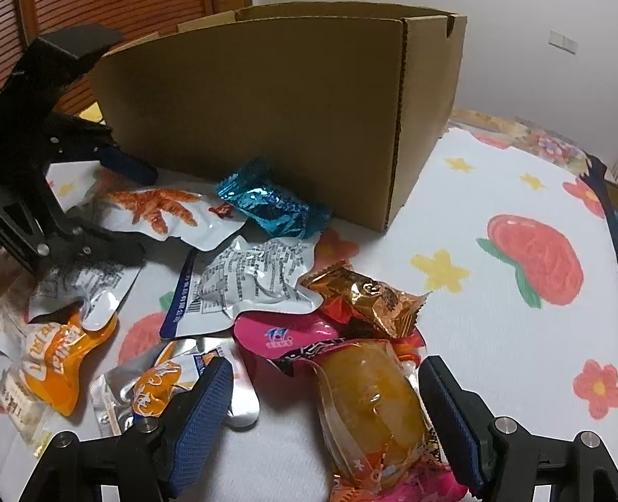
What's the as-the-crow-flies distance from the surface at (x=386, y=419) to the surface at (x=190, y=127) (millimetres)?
216 mm.
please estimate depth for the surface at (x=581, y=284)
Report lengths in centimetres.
14.7 cm.
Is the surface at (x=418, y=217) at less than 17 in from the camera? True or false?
True.
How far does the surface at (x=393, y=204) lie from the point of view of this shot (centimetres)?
17.7 cm.
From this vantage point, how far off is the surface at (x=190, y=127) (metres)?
0.206 m.
